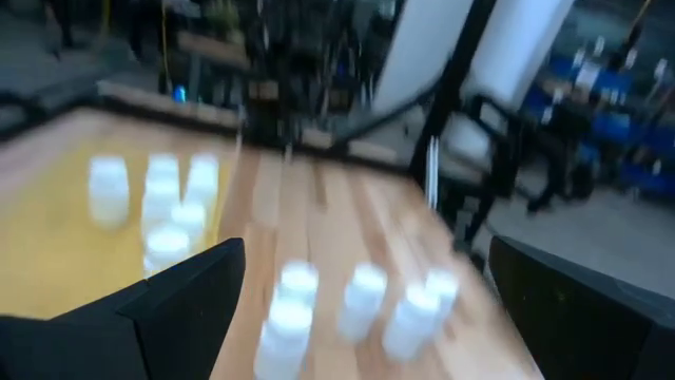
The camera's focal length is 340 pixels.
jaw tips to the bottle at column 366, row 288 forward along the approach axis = 18.0 cm
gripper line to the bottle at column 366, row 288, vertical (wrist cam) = Down by 14.1 cm
